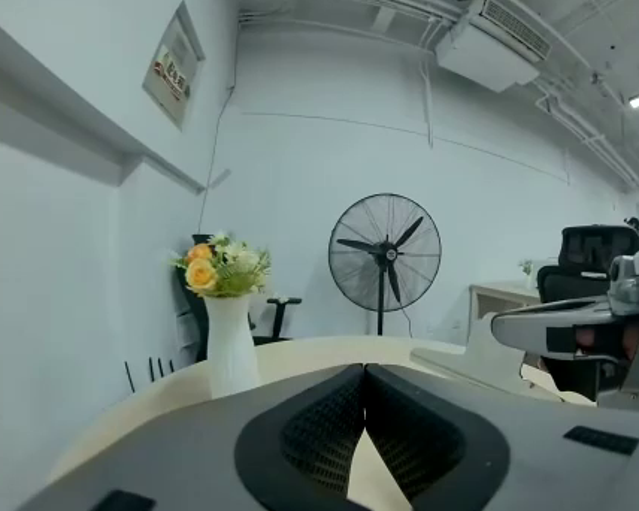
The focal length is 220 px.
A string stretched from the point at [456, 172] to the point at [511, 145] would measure 1.09 metres.
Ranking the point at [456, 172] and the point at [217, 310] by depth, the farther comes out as the point at [456, 172].
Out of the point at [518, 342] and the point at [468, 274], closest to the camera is the point at [518, 342].
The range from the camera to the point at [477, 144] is 1.91 metres.
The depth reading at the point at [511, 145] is 1.96 metres.
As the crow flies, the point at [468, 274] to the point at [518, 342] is 2.21 metres.
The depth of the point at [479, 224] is 1.91 metres.
